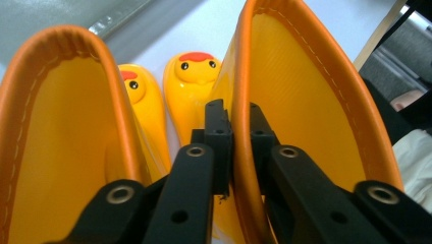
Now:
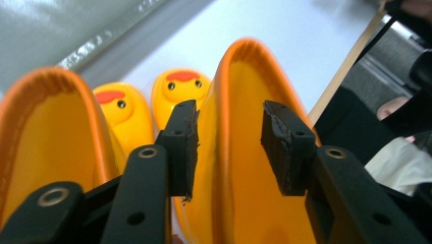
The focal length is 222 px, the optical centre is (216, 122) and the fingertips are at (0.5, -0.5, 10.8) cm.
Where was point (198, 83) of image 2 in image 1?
[212, 64]
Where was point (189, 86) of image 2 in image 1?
[203, 66]
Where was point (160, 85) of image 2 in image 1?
[173, 66]
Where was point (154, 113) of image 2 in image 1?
[166, 96]
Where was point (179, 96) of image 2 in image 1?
[193, 76]
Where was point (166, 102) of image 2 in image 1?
[179, 82]
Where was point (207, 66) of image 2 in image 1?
[219, 49]
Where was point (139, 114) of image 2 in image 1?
[151, 96]
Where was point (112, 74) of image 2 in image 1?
[123, 56]
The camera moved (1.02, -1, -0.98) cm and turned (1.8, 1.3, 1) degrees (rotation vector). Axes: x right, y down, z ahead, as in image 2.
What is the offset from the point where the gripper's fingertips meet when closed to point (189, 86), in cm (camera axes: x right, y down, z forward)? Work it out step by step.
In image 1: (203, 66)
Lens distortion: small, but the parallax is too slight for a reliable depth
Depth: about 24.3 cm
Right of the camera = (x - centre x) * depth / focal length = (189 - 216) * 24.3 / 222 = -3.0 cm
Down from the camera = (y - centre y) * depth / focal length = (86 - 122) * 24.3 / 222 = -3.9 cm
From the fingertips = (right, down, depth) - fingertips = (-3.0, -3.9, 24.3) - (0.5, -0.5, 10.8) = (-3.5, -3.4, 13.5) cm
Between the fingers? no
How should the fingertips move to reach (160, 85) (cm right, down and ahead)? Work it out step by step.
In image 1: (173, 66)
Lens distortion: small, but the parallax is too slight for a reliable depth
Depth: about 24.7 cm
Right of the camera = (x - centre x) * depth / focal length = (160 - 216) * 24.7 / 222 = -6.2 cm
Down from the camera = (y - centre y) * depth / focal length = (85 - 122) * 24.7 / 222 = -4.1 cm
From the fingertips = (right, down, depth) - fingertips = (-6.2, -4.1, 24.7) - (0.5, -0.5, 10.8) = (-6.7, -3.6, 13.9) cm
Between the fingers? no
